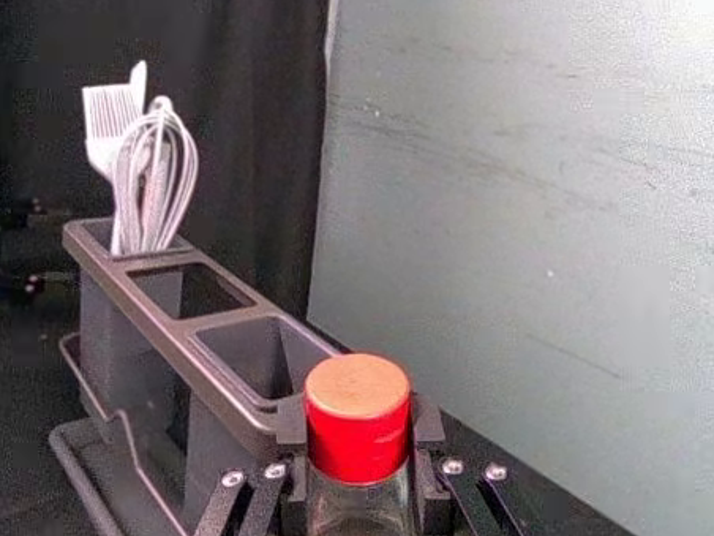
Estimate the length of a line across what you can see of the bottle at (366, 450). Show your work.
Real size ≈ 2.3 cm
Edge pixels: (311, 454), (408, 448)
Size in pixels = √((408 - 311)² + (454 - 448)²) = 97 px
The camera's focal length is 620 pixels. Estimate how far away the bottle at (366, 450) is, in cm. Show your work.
Depth = focal length · real size / size in pixels = 620 · 2.3 / 97 = 14.7 cm
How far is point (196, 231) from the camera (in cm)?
105.0
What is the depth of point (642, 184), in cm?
66.3
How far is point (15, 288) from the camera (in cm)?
43.7
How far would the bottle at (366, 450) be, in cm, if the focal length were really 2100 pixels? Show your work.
Depth = focal length · real size / size in pixels = 2100 · 2.3 / 97 = 49.8 cm
